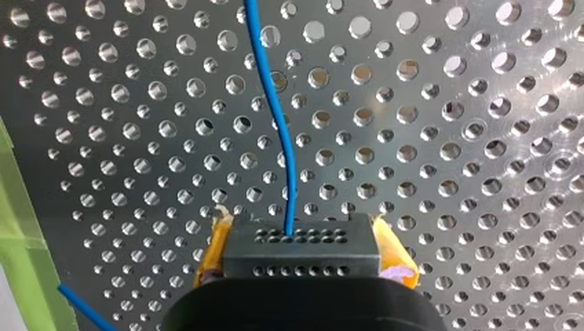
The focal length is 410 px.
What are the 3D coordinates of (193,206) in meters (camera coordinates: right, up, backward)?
(-0.057, -0.016, -0.234)

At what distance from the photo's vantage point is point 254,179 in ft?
0.727

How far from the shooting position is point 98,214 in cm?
24.6

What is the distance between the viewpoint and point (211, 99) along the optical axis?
205 mm

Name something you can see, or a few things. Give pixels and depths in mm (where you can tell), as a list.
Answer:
- blue cable (276, 112)
- black connector (303, 266)
- green tape (19, 264): 273 mm

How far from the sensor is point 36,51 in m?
0.205

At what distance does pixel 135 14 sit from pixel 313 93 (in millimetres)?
89

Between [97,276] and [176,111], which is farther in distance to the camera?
[97,276]

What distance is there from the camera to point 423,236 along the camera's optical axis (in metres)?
0.227

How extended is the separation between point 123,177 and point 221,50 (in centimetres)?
9.4

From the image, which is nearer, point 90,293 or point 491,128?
point 491,128

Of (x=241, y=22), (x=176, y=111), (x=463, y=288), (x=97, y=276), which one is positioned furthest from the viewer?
(x=97, y=276)

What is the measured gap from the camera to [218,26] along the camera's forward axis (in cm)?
18.9

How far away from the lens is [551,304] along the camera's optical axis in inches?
9.15

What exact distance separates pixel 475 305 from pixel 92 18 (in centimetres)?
25.4

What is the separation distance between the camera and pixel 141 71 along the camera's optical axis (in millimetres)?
203

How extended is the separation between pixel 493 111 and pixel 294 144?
0.094 metres

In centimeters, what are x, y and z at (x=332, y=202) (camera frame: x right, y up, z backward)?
(2.1, -1.3, -22.1)
